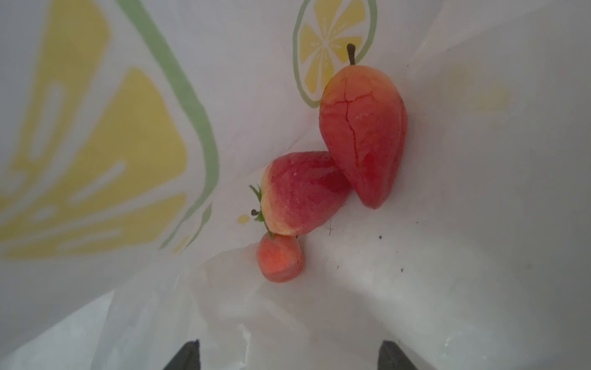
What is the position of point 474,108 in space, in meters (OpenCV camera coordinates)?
(0.087, -0.035, 0.146)

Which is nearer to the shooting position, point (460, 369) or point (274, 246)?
point (460, 369)

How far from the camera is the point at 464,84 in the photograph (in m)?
0.151

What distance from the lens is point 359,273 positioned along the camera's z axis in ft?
0.596

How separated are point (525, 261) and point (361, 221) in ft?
0.264

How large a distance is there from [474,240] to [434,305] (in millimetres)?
36

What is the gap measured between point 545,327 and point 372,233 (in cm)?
8.2

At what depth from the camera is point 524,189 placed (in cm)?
12.9

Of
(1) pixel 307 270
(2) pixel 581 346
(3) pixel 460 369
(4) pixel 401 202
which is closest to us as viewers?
(2) pixel 581 346

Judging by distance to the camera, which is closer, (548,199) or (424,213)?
(548,199)

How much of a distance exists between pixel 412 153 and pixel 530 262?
69mm

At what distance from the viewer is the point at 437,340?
0.145 m

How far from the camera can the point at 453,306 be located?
0.466 ft

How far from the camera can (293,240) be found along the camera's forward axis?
19.3cm

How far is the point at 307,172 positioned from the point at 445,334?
0.101 meters

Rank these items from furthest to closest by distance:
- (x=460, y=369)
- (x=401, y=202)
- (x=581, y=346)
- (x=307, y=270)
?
(x=307, y=270), (x=401, y=202), (x=460, y=369), (x=581, y=346)

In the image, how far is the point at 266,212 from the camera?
7.01 inches

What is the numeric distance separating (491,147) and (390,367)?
0.350ft

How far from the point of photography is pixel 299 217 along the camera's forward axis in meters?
0.165

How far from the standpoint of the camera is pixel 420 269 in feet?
0.510

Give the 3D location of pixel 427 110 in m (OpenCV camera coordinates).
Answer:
(0.072, -0.039, 0.164)

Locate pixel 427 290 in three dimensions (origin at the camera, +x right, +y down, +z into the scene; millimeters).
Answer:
(67, 51, 152)
